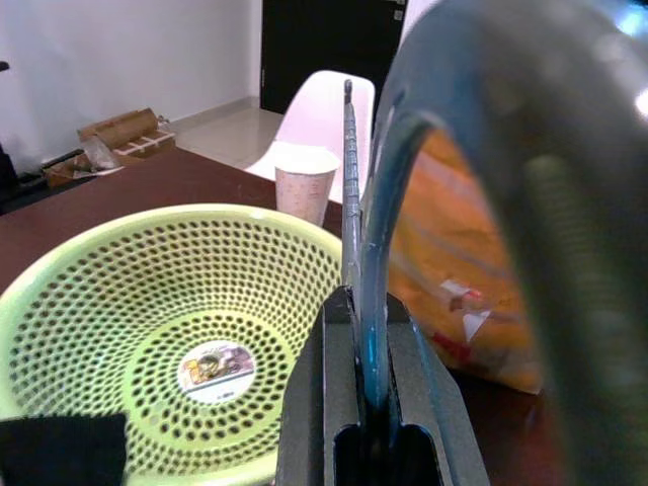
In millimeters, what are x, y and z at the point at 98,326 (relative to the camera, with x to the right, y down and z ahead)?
(-212, 83, 383)

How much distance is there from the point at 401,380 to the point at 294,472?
2.3 cm

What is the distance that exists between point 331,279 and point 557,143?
368 millimetres

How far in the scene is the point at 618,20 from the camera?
0.043m

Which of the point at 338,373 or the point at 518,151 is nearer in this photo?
the point at 518,151

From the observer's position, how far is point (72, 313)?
36.3 cm

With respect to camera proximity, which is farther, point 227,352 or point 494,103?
point 227,352

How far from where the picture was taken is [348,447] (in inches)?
2.43

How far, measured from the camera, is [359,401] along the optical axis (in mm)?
64

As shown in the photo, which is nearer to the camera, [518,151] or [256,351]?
[518,151]

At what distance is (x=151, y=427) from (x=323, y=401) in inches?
13.02

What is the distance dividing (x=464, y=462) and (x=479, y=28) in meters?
0.059

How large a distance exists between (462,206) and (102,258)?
33.0 centimetres

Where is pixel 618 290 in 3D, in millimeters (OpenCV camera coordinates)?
(25, 5, 35)

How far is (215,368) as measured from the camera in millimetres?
392

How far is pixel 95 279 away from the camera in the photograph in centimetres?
38.6

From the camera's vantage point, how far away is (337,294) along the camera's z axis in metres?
0.090

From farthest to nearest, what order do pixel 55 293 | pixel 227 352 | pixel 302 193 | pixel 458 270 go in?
pixel 302 193
pixel 227 352
pixel 55 293
pixel 458 270

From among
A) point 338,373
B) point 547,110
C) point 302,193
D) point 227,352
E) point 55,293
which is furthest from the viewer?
point 302,193

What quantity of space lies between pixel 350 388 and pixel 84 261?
387 mm

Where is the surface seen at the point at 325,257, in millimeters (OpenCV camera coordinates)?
(1, 20, 415)

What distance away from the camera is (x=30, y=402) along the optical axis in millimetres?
288

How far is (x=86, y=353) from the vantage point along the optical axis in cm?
36.1
